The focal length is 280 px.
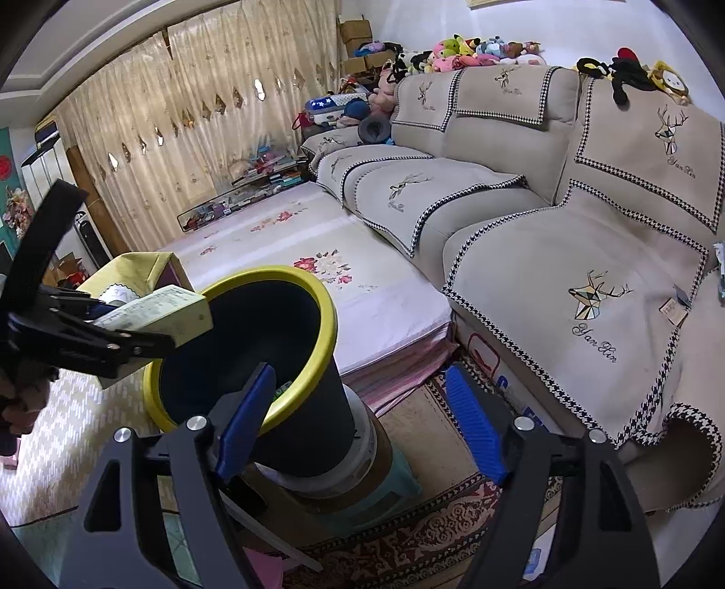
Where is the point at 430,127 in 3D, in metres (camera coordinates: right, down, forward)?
(0.417, -1.001, 1.390)

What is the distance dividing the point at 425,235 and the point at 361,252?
43.5 cm

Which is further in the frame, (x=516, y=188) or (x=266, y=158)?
(x=266, y=158)

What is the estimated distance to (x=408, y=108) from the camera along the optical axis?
5.022 ft

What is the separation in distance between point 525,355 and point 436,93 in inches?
59.91

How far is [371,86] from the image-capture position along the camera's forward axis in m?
1.897

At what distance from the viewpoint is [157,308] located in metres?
0.185

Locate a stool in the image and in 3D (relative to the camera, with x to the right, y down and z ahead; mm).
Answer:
[390, 490], at (60, 384, 456)

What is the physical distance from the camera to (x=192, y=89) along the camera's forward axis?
1700 millimetres

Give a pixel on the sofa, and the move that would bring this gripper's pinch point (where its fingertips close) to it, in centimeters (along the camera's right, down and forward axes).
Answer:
(567, 281), offset (43.5, -6.8, 34.0)

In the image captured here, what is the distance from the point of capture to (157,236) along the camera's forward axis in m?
2.284

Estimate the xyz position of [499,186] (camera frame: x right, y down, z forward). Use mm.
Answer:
(500, -395, 858)

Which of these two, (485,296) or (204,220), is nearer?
(485,296)

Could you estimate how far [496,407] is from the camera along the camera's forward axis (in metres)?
0.082

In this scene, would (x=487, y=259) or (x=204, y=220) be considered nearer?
(x=487, y=259)

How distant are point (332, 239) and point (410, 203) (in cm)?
56.5

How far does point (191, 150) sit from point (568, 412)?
3.131 m

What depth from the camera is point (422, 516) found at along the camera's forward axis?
22.24 inches

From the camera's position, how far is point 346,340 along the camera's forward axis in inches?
33.44
